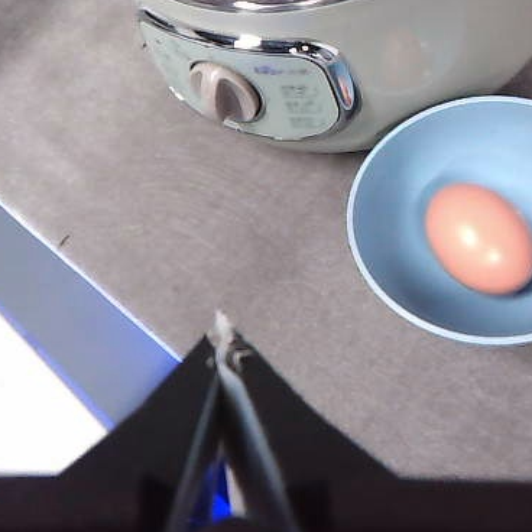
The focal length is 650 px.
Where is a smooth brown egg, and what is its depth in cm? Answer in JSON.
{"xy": [483, 237], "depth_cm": 30.4}
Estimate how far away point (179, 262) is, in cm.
39.2
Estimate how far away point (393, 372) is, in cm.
32.6
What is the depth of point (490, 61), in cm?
31.9
